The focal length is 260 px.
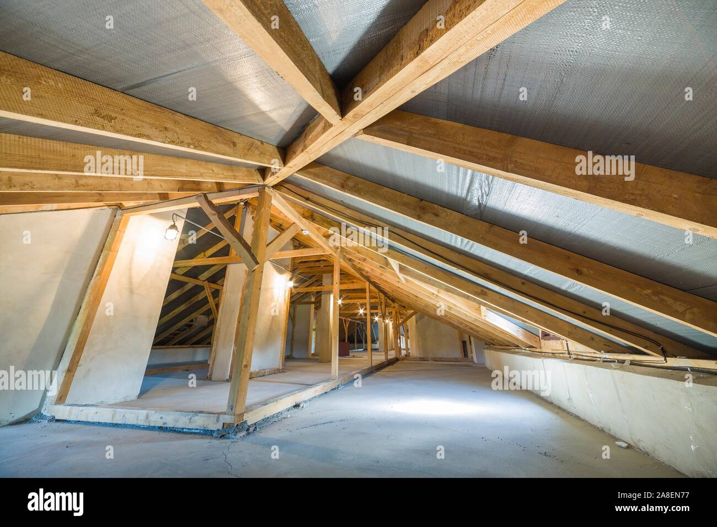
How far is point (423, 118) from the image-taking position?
4.94ft

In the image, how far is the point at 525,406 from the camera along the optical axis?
3.57 meters

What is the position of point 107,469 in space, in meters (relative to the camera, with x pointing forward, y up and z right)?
(1.73, -1.35, -1.64)

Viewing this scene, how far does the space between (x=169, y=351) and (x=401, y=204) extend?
9.29m

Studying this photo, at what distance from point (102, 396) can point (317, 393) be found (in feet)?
8.54

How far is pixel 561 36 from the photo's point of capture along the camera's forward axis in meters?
0.90

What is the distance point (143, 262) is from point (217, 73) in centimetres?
338

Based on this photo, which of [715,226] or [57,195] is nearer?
[715,226]

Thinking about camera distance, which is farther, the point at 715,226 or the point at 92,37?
the point at 92,37

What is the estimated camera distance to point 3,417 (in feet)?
8.31

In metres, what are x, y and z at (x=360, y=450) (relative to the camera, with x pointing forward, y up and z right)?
(2.07, -1.46, 0.02)

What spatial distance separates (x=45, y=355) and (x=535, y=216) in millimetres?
4810

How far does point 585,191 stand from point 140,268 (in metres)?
4.75

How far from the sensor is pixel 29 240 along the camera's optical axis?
277 cm

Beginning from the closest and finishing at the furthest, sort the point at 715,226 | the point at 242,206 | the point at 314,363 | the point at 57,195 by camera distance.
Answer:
the point at 715,226, the point at 57,195, the point at 242,206, the point at 314,363

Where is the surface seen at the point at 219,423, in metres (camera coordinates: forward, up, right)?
(2.40, -1.45, -1.27)

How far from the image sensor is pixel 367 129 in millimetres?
1605

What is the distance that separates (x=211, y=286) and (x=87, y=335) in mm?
4948

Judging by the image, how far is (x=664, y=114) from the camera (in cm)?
94

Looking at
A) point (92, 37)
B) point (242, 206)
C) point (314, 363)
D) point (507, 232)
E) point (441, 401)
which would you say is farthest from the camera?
point (314, 363)

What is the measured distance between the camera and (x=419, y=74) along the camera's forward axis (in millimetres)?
1076

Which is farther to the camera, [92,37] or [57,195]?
[57,195]

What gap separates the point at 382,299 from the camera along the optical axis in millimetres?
10375
